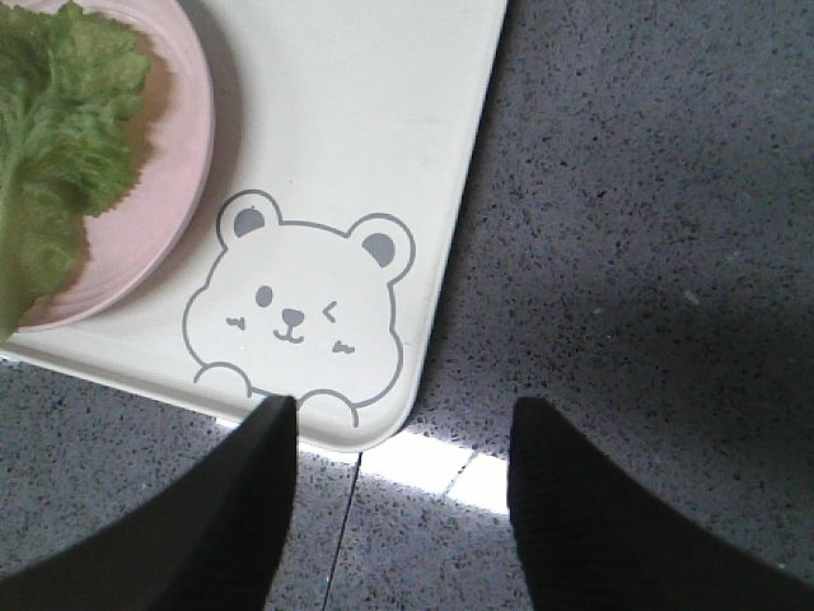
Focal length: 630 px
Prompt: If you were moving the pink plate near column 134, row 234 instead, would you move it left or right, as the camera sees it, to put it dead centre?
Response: Right

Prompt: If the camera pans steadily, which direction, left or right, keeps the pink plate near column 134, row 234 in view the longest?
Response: Left

